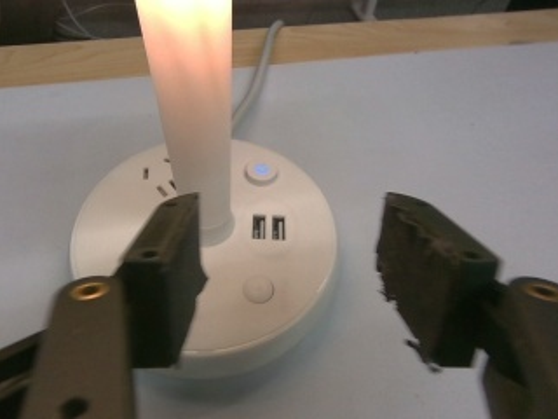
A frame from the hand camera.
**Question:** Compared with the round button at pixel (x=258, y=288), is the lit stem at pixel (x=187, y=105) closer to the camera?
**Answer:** yes

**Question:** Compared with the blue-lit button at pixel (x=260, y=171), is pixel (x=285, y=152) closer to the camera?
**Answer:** no

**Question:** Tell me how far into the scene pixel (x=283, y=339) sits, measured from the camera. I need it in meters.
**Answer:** 0.144 m

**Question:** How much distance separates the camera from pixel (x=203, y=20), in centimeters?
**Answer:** 8.9 cm

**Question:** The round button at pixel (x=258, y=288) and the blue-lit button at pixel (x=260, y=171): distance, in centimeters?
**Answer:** 6.1 cm

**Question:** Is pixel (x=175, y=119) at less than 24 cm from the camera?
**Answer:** yes

